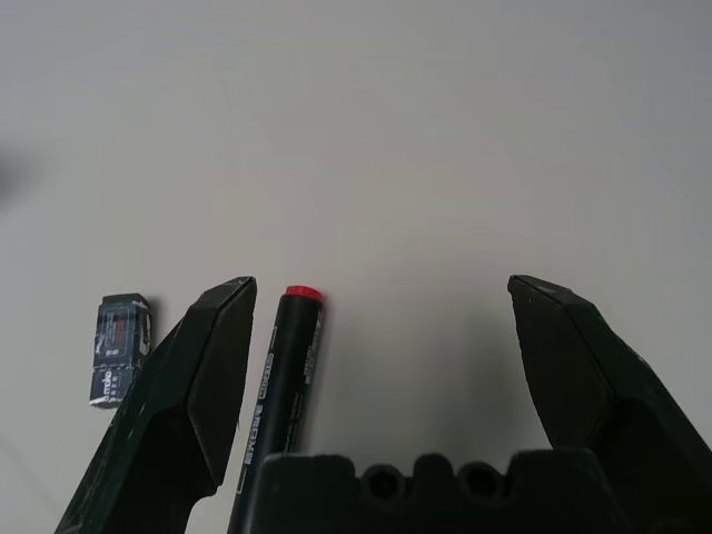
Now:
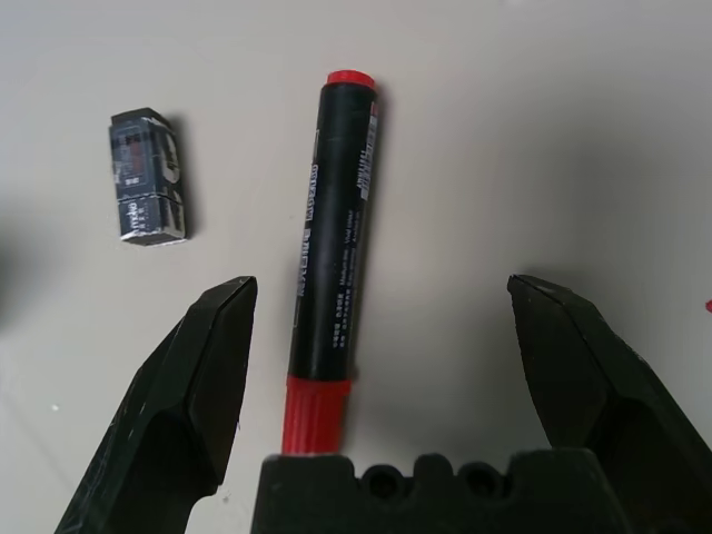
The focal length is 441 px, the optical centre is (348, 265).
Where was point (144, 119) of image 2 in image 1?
[133, 302]
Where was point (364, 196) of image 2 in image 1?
[308, 381]
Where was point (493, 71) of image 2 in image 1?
[405, 296]
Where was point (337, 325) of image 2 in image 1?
hidden
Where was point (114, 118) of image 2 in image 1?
[105, 298]
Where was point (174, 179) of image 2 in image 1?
[145, 352]
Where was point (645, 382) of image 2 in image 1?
on the gripper
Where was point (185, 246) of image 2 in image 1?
hidden
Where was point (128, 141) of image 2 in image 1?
[115, 319]
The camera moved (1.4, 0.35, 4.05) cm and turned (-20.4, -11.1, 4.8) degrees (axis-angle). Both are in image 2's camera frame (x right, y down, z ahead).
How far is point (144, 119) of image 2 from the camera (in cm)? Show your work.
Match in image 1: (133, 302)
Lens distortion: small
Corrected for the turn = (133, 302) rotated by (20.4, 11.1, -4.8) degrees = (224, 159)
Disparity in x = 224 − 144 = 80 px
Pixels from centre = 224 − 348 = -124 px
Depth = (focal length × move right − pixels from centre × move ahead) ÷ disparity = (441 × 1.4 − (-124) × 4.05) ÷ 80 = (617.4 − (-502.2)) ÷ 80 = 1119.6 ÷ 80 = 14.0 cm
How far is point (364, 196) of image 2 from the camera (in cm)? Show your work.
Match in image 1: (308, 381)
Lens distortion: small
Corrected for the turn = (308, 381) rotated by (20.4, 11.1, -4.8) degrees = (397, 220)
Disparity in x = 397 − 364 = 33 px
Pixels from centre = 397 − 348 = 49 px
Depth = (focal length × move right − pixels from centre × move ahead) ÷ disparity = (441 × 1.4 − 49 × 4.05) ÷ 33 = (617.4 − 198.45) ÷ 33 = 418.95 ÷ 33 = 12.7 cm
